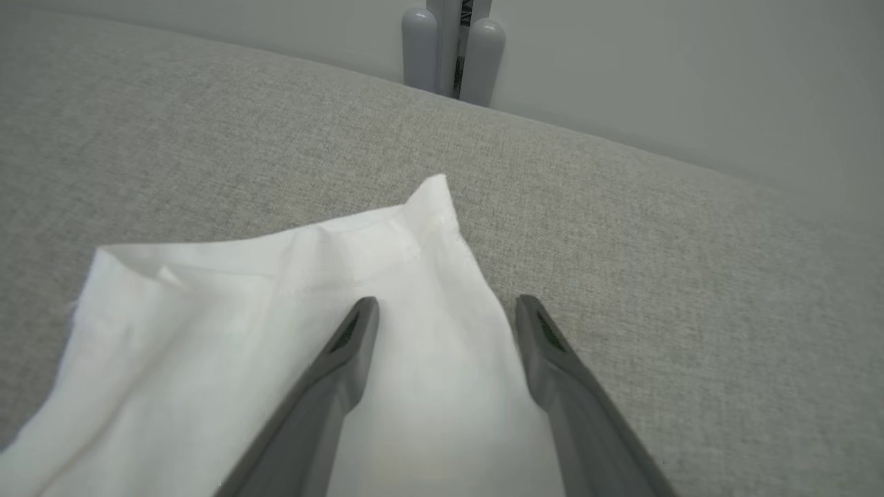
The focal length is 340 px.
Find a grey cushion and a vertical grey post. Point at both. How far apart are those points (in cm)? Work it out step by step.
Grey cushion: pixel (182, 139), depth ≈ 11.7 cm
Vertical grey post: pixel (418, 19), depth ≈ 35.3 cm
Offset across the image ≈ 23.3 cm
Depth offset = 35.3 - 11.7 = 23.6 cm
Distance = sqrt(offset across the image^2 + depth offset^2) = sqrt(23.3^2 + 23.6^2) = 33.2 cm
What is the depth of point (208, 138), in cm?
11.8
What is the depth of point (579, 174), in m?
0.132
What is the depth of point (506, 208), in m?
0.118
